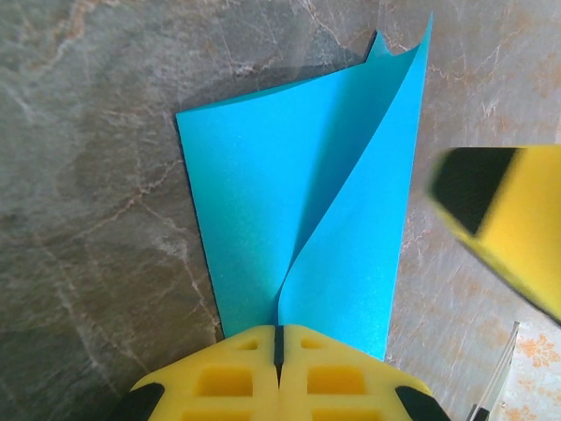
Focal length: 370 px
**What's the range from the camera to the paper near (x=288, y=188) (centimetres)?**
approximately 8.4 cm

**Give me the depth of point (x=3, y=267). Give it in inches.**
approximately 1.9 in

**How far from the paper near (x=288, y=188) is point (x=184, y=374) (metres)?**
approximately 0.043 m

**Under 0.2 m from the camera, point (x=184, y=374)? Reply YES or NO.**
YES

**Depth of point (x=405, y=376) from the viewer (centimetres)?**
approximately 6.7 cm

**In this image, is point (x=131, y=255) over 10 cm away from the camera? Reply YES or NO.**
NO

